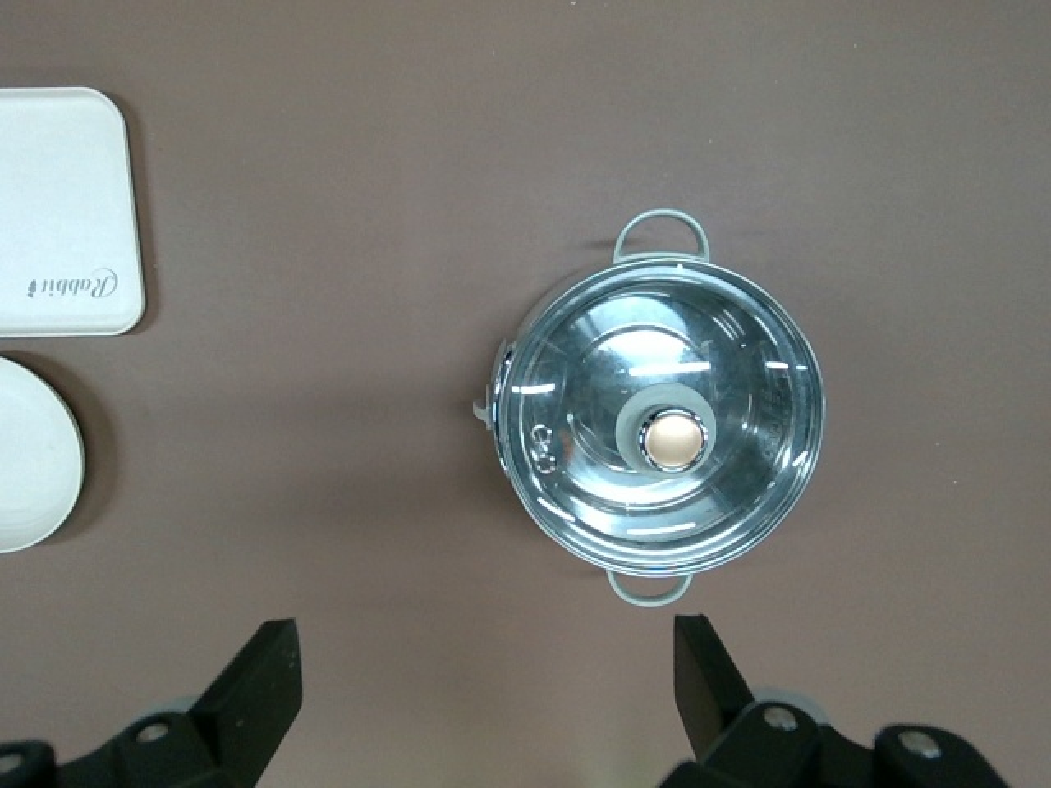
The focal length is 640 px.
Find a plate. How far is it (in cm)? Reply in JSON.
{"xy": [41, 447], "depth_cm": 61.8}
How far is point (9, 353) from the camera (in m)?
0.610
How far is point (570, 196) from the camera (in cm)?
57.3
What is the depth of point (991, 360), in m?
0.585
